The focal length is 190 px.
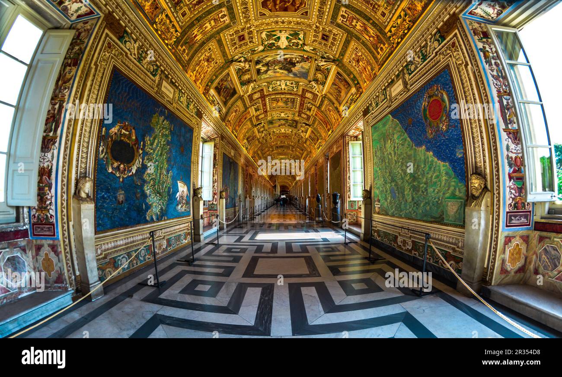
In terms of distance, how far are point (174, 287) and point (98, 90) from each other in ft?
14.1

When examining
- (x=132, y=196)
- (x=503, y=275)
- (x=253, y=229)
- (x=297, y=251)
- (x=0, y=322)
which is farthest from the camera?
(x=253, y=229)

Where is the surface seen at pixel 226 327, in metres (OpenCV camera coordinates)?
(-0.76, 1.96, 2.67)

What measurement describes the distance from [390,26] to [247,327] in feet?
26.8

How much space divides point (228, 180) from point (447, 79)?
37.1 feet

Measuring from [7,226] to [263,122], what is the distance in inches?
604

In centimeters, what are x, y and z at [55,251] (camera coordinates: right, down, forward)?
(-401, 113, 337)

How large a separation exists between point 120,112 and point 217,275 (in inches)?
176

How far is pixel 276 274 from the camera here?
15.1 feet

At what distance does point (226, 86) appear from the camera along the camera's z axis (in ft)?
32.2

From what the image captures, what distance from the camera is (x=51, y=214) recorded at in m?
3.32

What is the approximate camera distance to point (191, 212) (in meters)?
7.61

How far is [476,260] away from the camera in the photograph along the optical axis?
352 cm

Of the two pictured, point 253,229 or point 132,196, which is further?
point 253,229

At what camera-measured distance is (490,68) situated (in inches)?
142

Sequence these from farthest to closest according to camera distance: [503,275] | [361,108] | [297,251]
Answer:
[361,108], [297,251], [503,275]

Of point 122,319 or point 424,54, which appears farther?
point 424,54

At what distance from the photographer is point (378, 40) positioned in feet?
20.5

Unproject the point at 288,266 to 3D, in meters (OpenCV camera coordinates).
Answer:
(0.21, 2.13, 5.18)

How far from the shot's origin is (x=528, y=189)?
344 cm

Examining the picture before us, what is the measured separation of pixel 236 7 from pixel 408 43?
5378 millimetres

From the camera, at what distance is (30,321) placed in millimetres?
2793

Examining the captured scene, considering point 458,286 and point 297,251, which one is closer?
point 458,286
